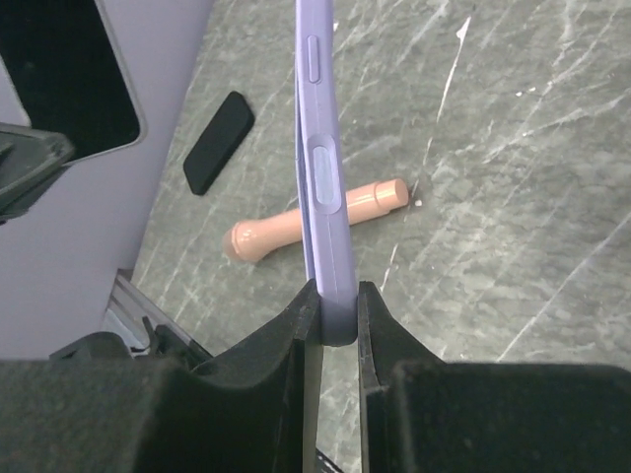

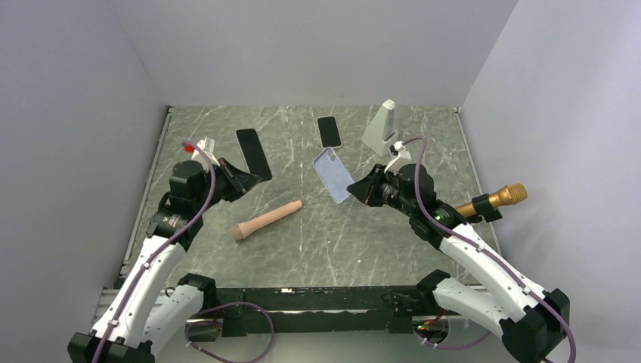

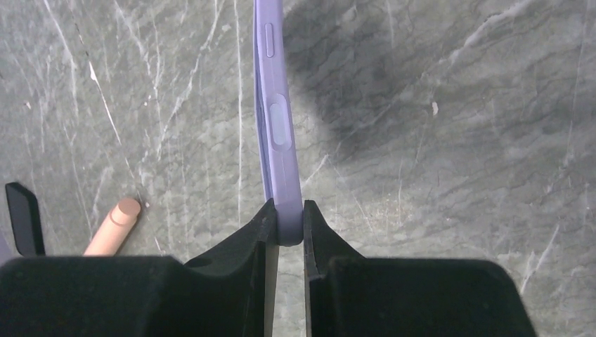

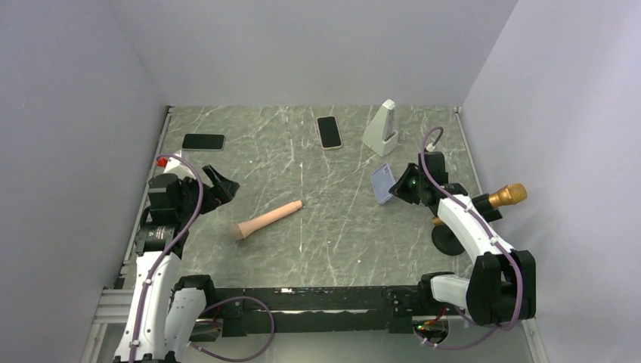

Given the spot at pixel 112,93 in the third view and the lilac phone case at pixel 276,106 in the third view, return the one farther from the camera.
spot at pixel 112,93 in the third view
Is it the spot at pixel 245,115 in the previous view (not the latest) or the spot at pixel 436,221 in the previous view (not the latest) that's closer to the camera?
spot at pixel 436,221 in the previous view (not the latest)
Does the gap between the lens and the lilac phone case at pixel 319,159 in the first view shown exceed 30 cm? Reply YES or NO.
NO.
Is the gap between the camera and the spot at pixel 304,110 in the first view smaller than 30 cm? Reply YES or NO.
YES.
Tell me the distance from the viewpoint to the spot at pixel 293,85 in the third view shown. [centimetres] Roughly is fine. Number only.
23
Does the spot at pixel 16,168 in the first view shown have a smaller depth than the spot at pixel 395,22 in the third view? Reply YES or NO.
NO.
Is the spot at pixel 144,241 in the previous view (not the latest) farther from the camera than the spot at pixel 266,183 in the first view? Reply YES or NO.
NO.
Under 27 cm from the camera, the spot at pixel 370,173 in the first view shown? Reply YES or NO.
NO.
